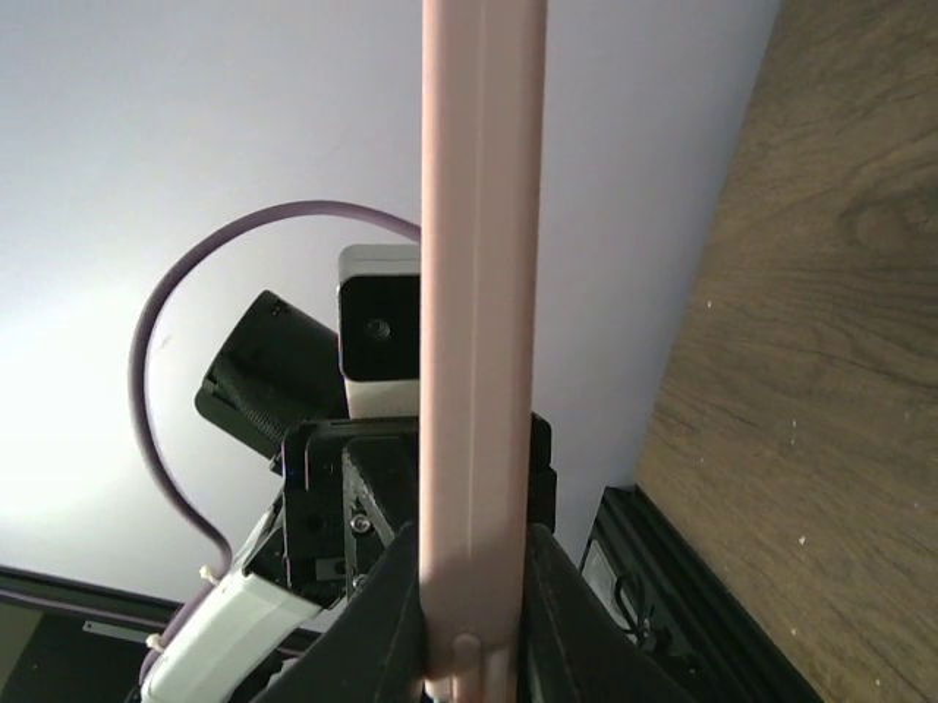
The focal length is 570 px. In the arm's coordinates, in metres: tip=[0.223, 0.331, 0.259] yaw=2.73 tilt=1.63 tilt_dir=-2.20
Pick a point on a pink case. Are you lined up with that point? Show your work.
Pink case: pixel (484, 44)
Where the gripper would land if it went straight down: right of the image
Gap right in the image: about 0.071 m (measured in the arm's xy plane; from this camera angle, the point appears left of the landing spot)
Gap up in the image: about -0.022 m
Image right, in the arm's axes = (cos(yaw), sin(yaw)) = (cos(2.73), sin(2.73)) = (-0.916, 0.400)
Image up, in the arm's axes = (-sin(yaw), cos(yaw)) = (-0.400, -0.916)
Move = gap right * image right + gap up * image up = 0.071 * (-0.916, 0.400) + (-0.022) * (-0.400, -0.916) = (-0.056, 0.049) m
Goal = tip + move = (0.223, 0.331) + (-0.056, 0.049) = (0.167, 0.380) m
Distance to move = sqrt((-0.056)^2 + 0.049^2) = 0.074 m
Lined up (within 0.02 m)? 0.074 >= 0.02, so no
